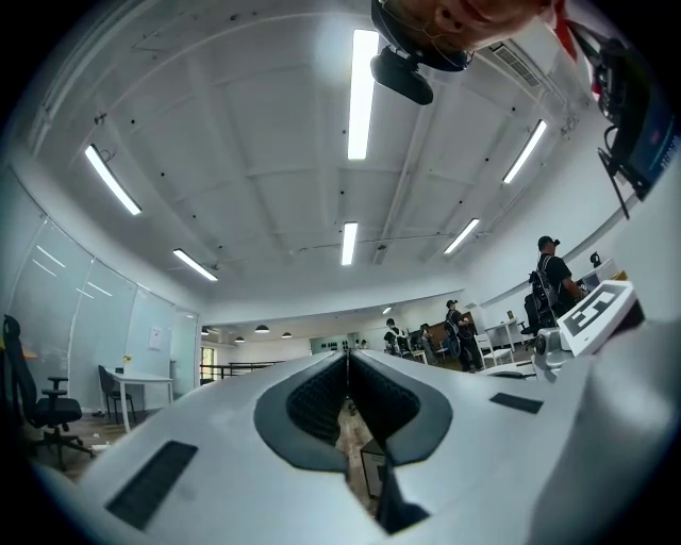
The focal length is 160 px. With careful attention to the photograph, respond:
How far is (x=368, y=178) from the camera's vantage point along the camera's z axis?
8.243ft

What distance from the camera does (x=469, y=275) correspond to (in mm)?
4486

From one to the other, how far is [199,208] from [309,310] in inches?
131.87

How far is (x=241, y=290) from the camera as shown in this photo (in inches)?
162.61

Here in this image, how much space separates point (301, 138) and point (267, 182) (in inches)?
36.97

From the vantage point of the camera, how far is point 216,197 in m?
2.293

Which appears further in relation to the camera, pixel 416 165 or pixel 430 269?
pixel 430 269

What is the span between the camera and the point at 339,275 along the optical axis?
14.726ft

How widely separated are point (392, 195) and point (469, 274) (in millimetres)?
3904

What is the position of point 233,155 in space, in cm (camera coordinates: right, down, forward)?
(-165.9, -173.8, 181.3)

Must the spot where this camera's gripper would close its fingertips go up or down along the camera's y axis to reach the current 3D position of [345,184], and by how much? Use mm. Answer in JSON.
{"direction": "up", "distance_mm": 1568}

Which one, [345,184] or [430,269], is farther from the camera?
[430,269]

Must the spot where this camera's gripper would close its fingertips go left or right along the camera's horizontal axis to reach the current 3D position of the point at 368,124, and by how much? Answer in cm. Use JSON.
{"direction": "right", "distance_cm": 21.0}

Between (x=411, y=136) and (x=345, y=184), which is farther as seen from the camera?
(x=345, y=184)

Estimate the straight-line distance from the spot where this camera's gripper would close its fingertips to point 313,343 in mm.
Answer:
5198

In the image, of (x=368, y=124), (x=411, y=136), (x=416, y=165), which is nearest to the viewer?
(x=368, y=124)

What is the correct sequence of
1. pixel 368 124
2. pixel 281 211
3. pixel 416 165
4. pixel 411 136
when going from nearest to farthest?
1. pixel 368 124
2. pixel 411 136
3. pixel 416 165
4. pixel 281 211

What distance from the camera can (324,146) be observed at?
197.2 centimetres

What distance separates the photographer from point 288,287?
167.44 inches

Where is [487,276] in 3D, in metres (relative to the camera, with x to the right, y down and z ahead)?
(4.288, 0.136, 3.864)

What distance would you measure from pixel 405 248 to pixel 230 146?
441.7 cm

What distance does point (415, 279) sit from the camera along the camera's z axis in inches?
179.40

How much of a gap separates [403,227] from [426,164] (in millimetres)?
1541

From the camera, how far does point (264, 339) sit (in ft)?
15.633

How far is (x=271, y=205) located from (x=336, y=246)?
1.762 m

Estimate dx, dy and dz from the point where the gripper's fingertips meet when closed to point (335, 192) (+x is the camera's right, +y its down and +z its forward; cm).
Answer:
(-16.1, -146.9, 256.7)

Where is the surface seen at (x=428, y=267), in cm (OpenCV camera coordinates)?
(266.3, -12.7, 476.2)
